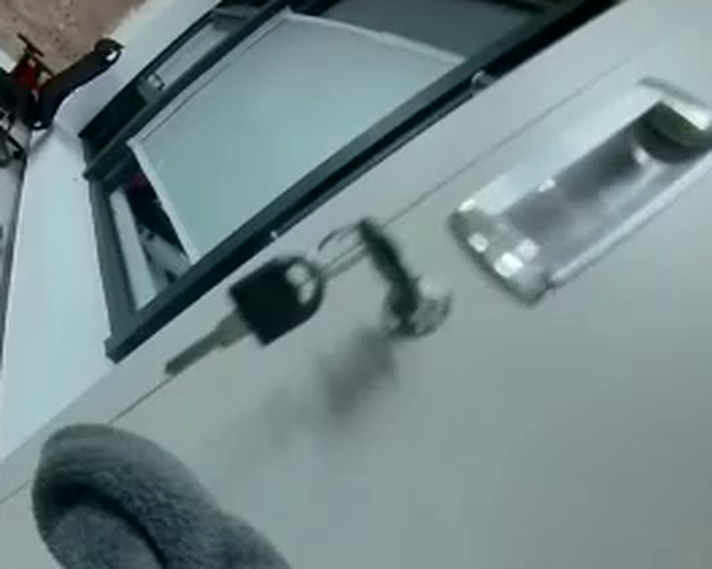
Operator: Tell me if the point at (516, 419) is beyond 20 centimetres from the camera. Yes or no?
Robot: no
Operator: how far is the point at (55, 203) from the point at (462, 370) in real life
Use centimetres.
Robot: approx. 231.7 centimetres
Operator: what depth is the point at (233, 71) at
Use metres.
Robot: approx. 2.385 metres
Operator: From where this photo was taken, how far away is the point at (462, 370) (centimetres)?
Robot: approx. 11.8 centimetres
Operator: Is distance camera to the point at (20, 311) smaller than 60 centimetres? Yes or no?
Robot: no
